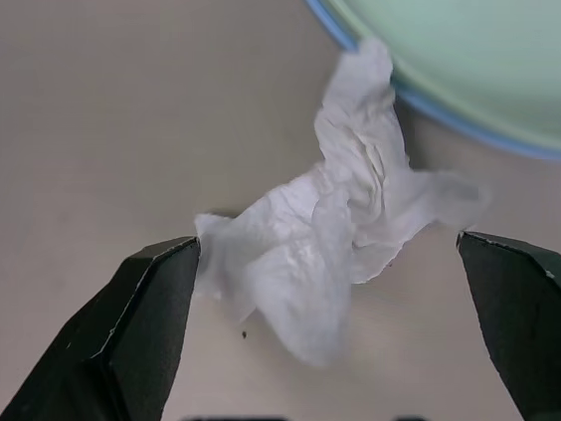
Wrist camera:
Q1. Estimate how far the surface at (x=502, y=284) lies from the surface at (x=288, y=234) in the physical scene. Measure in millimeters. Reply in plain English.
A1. Between the surface at (x=288, y=234) and the surface at (x=502, y=284), the distance is 50 mm.

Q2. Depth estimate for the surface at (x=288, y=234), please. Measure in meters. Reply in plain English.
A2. The range from the camera to the surface at (x=288, y=234) is 0.102 m.

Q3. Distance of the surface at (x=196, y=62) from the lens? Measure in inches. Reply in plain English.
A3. In camera coordinates, the surface at (x=196, y=62) has a depth of 5.0 in.

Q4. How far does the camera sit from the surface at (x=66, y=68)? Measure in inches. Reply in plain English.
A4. The surface at (x=66, y=68) is at a depth of 4.9 in.

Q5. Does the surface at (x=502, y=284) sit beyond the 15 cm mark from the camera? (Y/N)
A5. N

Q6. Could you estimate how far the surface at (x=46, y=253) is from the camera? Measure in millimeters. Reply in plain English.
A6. The range from the camera to the surface at (x=46, y=253) is 118 mm.

